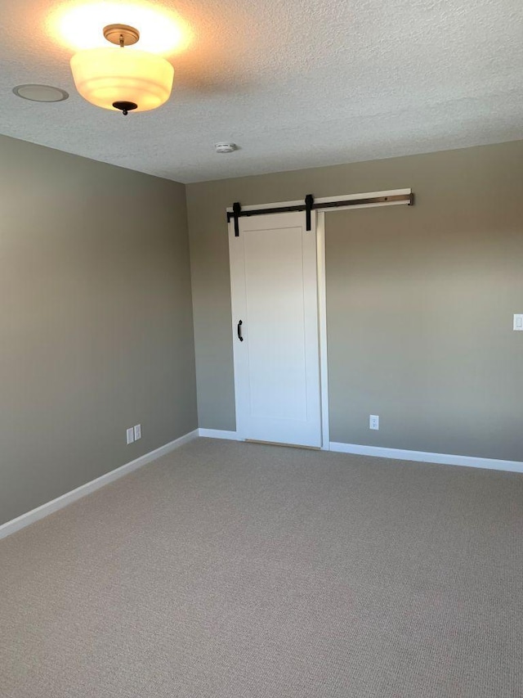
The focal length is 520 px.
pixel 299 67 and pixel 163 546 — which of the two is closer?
pixel 299 67

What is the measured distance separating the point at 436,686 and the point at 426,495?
172 cm

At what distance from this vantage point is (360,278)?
13.8ft

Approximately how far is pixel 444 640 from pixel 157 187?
149 inches

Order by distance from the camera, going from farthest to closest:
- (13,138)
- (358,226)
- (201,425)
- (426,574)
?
(201,425)
(358,226)
(13,138)
(426,574)

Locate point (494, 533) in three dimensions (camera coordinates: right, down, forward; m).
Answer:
(1.35, 1.07, 3.00)

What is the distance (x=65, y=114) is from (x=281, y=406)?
2.86 m

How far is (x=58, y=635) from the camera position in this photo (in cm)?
226

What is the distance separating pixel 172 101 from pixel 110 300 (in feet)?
5.69

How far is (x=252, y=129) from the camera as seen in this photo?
3.09 m

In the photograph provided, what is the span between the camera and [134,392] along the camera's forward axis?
165 inches

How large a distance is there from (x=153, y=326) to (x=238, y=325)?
2.53 feet

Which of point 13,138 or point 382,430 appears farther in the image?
point 382,430

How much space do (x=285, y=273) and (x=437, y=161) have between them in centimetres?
145

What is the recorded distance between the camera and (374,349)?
13.9 feet

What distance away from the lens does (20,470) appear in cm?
322

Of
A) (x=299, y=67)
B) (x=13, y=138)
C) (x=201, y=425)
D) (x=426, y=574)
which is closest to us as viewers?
(x=299, y=67)

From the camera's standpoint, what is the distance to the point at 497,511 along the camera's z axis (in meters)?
3.28

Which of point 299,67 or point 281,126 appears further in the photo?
point 281,126

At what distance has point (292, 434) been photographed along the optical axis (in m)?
4.63

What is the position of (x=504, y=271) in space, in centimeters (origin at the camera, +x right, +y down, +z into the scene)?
(176, -56, 376)

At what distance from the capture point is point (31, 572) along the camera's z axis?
2.75 meters

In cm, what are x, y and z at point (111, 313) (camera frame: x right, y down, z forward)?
(-113, -27, 393)
